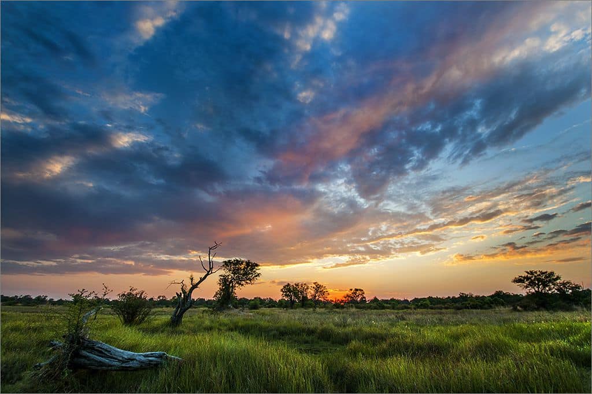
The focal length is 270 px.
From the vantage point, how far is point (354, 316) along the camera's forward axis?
29.7 m

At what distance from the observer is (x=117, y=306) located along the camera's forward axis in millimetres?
16219

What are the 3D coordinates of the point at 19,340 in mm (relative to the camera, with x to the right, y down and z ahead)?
(-8541, 4427, 8461)

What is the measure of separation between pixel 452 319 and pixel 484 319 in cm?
225

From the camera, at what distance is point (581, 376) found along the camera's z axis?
19.1ft

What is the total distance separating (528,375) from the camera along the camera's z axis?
5.57m

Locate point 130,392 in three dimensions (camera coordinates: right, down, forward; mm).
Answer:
(-3452, 4086, 5730)

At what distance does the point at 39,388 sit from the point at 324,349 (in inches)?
357

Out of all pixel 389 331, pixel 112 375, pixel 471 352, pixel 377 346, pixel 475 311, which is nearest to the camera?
pixel 112 375

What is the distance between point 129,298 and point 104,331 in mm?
7101

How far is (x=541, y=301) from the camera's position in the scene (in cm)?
4381

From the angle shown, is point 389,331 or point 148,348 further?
point 389,331

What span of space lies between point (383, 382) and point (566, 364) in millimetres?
4001

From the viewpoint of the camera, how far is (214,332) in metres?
12.8

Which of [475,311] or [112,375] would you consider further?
[475,311]

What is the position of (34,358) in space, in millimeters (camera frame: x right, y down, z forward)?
(-6623, 4098, 6938)

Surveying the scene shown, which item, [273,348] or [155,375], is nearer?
[155,375]

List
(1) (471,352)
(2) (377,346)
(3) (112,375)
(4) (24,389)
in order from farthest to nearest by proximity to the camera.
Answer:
(2) (377,346) > (1) (471,352) > (3) (112,375) > (4) (24,389)

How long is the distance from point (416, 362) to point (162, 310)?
40571 mm

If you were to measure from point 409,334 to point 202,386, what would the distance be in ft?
31.1

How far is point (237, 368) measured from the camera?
6.54 metres

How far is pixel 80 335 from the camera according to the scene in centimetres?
633

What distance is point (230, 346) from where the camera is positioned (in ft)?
25.7
